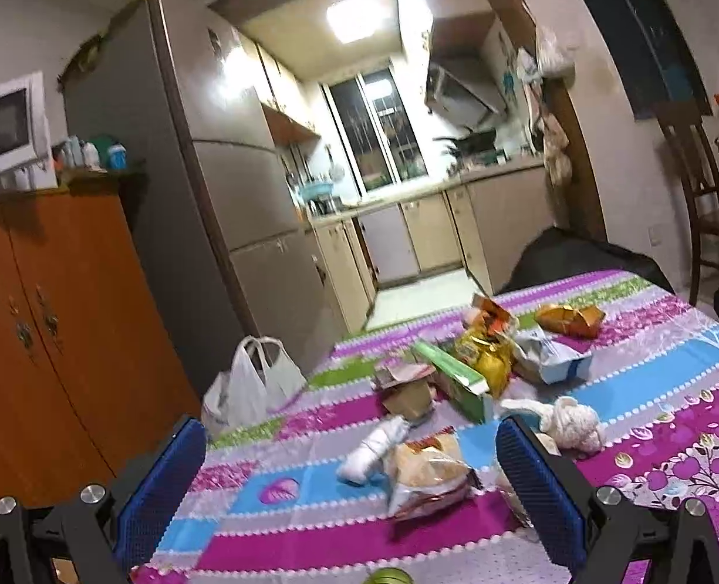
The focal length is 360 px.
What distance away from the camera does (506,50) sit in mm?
1576

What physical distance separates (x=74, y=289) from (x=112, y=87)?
0.745 meters

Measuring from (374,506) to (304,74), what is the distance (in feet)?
12.527

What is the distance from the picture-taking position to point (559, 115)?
4.299 feet

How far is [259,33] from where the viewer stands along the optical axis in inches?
82.00

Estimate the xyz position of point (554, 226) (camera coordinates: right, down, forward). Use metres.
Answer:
(0.941, -0.326, 1.546)

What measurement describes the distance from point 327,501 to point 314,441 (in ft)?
0.347

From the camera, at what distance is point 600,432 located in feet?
0.708

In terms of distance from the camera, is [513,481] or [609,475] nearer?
[513,481]

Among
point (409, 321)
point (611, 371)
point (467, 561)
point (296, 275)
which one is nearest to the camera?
point (467, 561)

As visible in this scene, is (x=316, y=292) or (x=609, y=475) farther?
(x=316, y=292)

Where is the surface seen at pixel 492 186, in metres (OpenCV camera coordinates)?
(0.651, -0.523, 1.633)

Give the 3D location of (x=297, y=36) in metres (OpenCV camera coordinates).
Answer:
(-0.479, -2.079, 2.354)

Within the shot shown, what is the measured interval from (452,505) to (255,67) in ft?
8.655

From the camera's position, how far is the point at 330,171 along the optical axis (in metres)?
3.581

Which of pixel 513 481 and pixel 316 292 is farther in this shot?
pixel 316 292

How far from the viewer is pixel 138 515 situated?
5.9 cm

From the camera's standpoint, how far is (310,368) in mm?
1213

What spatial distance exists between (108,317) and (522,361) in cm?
88.6

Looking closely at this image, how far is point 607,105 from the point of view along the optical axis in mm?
1184

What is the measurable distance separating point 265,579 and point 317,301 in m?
1.215

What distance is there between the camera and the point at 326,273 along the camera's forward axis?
1875mm

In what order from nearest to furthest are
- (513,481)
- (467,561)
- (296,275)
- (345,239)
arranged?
(513,481), (467,561), (296,275), (345,239)
